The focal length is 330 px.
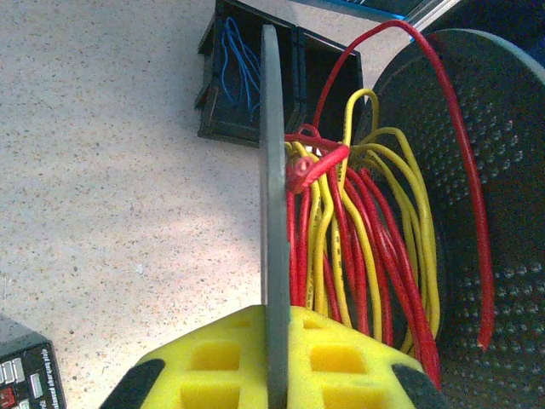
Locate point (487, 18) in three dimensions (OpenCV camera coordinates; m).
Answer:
(0.443, -0.382, 0.675)

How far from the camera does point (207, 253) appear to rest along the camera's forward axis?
0.41 metres

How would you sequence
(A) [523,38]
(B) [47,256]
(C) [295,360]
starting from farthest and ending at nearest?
(A) [523,38] > (B) [47,256] > (C) [295,360]

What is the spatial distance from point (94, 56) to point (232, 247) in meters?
0.29

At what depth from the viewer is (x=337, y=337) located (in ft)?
0.24

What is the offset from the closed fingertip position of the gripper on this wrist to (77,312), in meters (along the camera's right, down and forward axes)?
(-0.200, 0.076, 0.241)

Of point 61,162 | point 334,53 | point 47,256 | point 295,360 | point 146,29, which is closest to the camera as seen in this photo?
point 295,360

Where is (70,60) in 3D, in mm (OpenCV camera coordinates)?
(-239, -170, 388)

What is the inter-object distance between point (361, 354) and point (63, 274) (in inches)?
14.11

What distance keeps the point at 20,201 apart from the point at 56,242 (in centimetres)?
5.4

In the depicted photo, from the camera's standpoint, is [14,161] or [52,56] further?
[52,56]

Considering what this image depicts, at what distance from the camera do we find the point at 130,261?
37.0 centimetres

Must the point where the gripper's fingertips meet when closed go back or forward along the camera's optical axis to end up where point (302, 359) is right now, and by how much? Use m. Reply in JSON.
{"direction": "back", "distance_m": 0.029}

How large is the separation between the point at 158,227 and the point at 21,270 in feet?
0.45

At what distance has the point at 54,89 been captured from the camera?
0.37 meters

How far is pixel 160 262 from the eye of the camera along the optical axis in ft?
1.26

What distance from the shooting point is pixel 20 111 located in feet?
1.15

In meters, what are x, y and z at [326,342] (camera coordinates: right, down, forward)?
(0.012, 0.030, 0.071)

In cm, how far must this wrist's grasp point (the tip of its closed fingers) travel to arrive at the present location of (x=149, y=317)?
31.8

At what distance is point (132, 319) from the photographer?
1.170ft

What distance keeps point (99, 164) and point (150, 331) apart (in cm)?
19.7

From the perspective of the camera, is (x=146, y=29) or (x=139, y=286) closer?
(x=139, y=286)

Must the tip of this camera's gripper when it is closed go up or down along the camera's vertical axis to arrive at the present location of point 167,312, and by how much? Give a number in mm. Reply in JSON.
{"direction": "down", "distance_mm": 89}

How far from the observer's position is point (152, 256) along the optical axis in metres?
0.38

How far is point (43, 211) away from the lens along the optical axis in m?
0.34

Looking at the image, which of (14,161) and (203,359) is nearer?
(203,359)

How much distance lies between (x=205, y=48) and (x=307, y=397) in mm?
487
